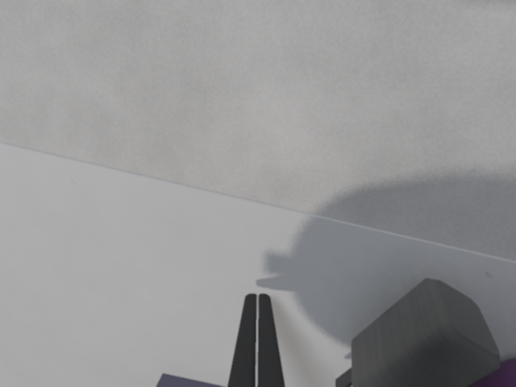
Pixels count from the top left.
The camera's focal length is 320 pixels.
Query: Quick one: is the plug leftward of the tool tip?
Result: Nope.
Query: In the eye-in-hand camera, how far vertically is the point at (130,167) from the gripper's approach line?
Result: Up 4.9 cm.
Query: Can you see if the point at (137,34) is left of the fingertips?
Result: Yep.
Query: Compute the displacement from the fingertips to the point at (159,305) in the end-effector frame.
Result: Left 5.0 cm; down 2.5 cm; forward 2.0 cm.
